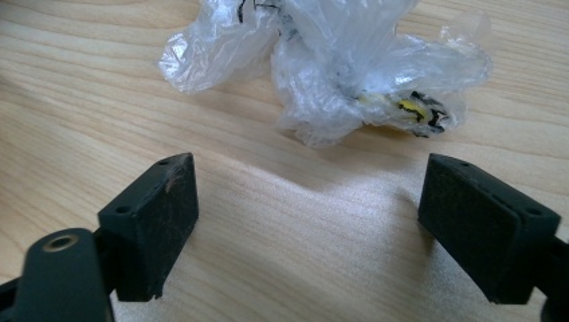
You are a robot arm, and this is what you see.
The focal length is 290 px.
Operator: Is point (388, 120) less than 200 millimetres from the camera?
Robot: yes
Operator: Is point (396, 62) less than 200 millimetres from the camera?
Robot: yes
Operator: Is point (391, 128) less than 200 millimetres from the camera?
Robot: yes
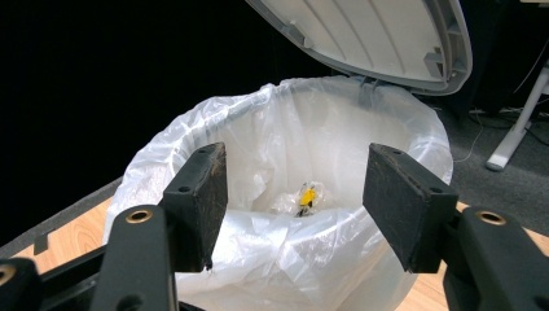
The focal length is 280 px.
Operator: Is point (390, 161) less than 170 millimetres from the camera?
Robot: yes
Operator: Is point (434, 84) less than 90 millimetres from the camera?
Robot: no
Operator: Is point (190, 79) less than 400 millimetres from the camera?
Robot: no
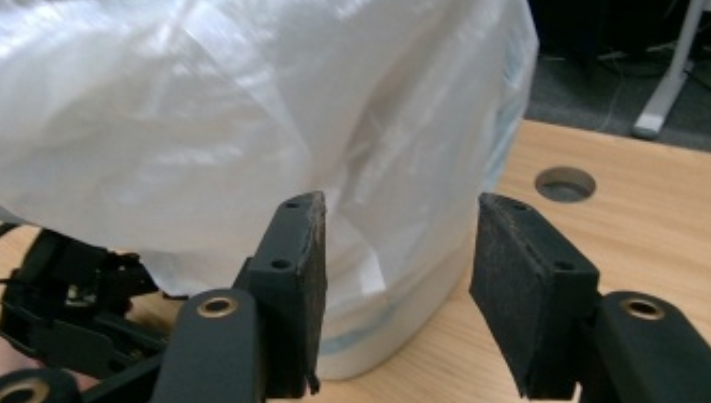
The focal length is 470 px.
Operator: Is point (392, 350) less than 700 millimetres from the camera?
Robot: yes
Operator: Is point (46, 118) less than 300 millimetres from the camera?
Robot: yes
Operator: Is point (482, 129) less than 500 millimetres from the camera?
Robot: yes
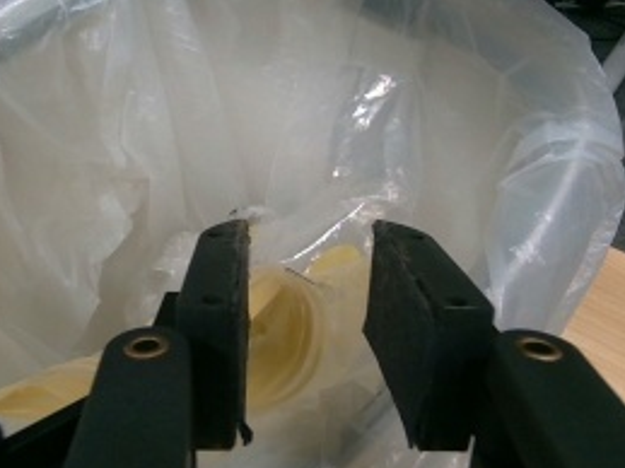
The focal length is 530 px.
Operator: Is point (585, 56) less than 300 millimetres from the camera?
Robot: yes
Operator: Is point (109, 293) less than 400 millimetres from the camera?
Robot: yes
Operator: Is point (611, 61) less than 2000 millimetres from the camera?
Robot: yes
